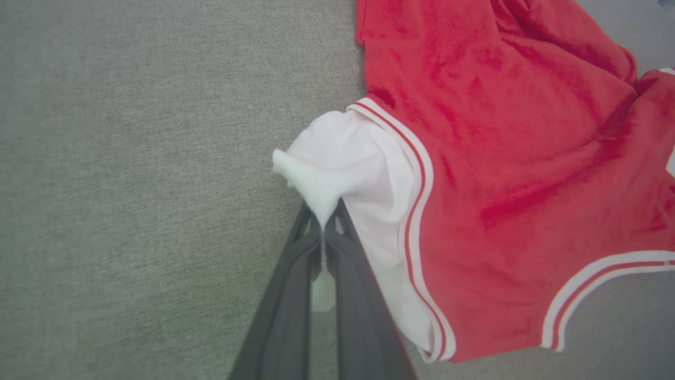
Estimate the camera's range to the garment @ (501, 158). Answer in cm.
17.9 centimetres
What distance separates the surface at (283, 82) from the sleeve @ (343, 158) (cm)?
8.2 centimetres
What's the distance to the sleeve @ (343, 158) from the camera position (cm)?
13.9 centimetres
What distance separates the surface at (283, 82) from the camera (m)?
0.181 metres
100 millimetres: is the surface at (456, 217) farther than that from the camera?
yes
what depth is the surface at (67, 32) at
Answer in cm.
17.5 centimetres
